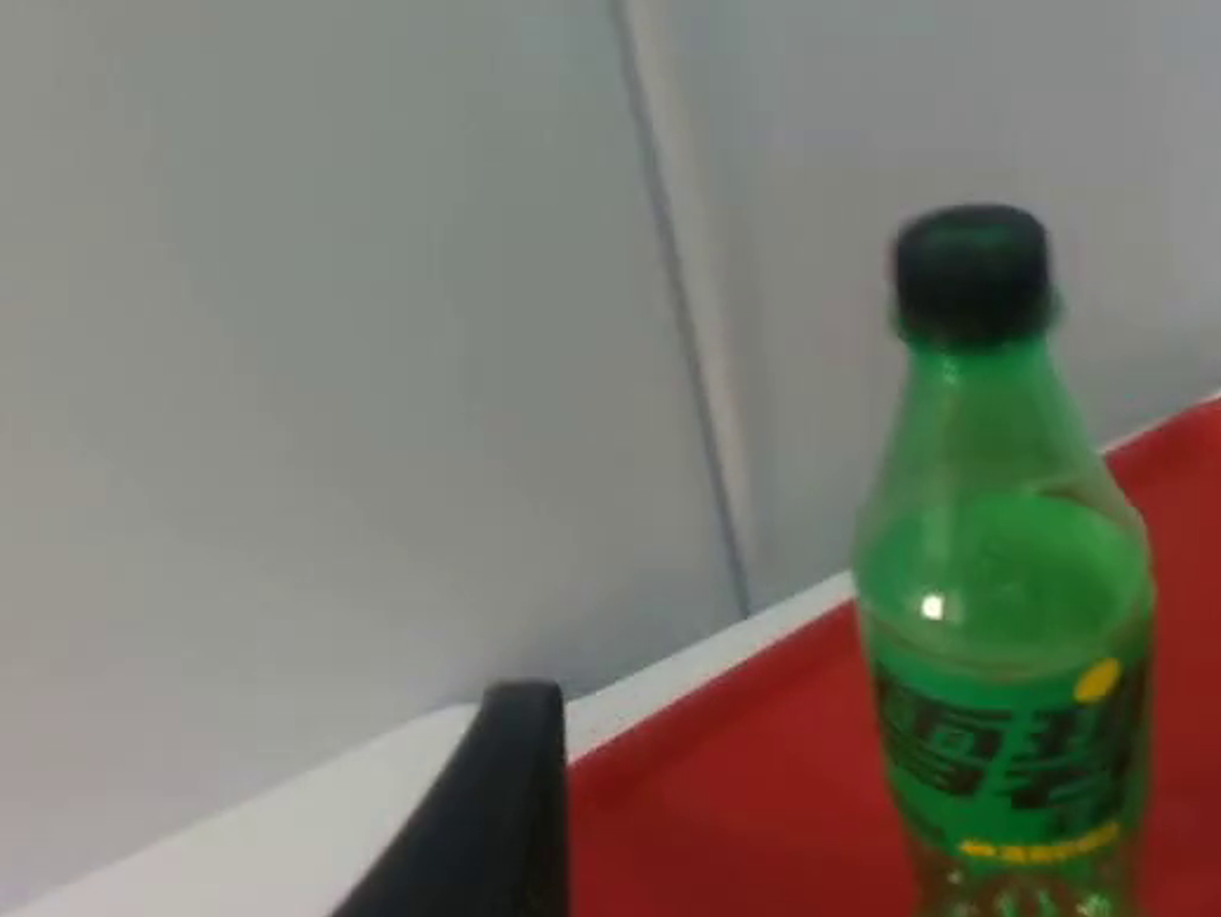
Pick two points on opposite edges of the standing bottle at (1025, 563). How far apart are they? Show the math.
True size ≈ 5.9 cm
Edge pixels: (856, 563), (1151, 563)
Size in the image = 1151 - 856 = 295 px
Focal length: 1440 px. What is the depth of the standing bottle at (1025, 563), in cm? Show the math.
Distance = focal length * true size / size in the image = 1440 * 5.9 / 295 = 28.8 cm
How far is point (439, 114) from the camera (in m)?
0.439
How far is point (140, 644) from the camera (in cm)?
47.9
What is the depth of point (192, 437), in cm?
45.3
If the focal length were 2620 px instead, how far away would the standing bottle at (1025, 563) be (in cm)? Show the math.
Distance = focal length * true size / size in the image = 2620 * 5.9 / 295 = 52.4 cm
